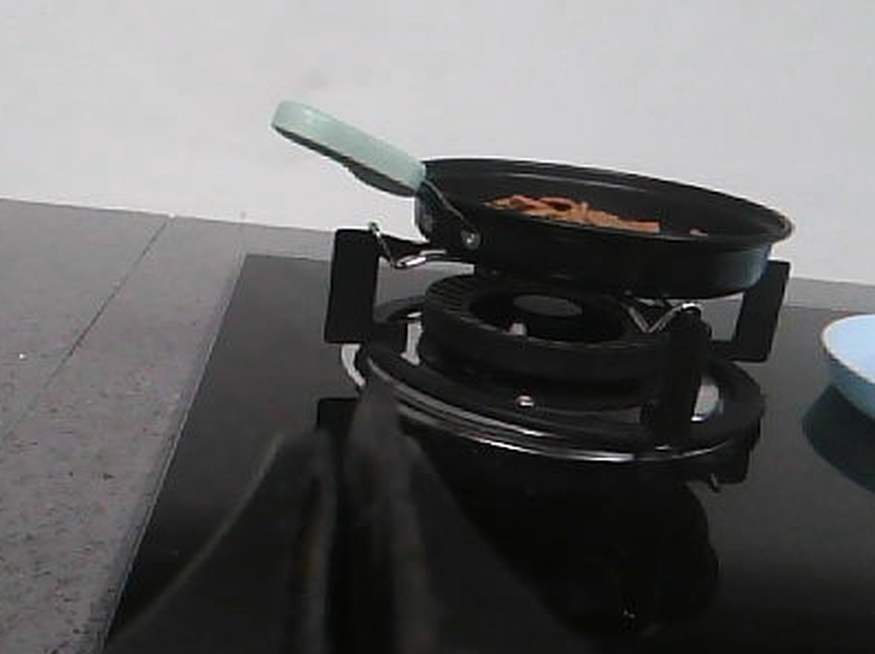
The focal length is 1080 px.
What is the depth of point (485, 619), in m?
0.081
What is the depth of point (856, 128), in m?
0.736
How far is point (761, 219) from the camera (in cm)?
47.2
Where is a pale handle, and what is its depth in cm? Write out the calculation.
Position in the image: (344, 146)
Edges: (274, 112), (420, 185)
Size in pixels = √((420 − 274)² + (185 − 112)²) = 163 px
Real size ≈ 6.1 cm
Depth = focal length × real size / size in pixels = 1080 × 6.1 / 163 = 40.4 cm
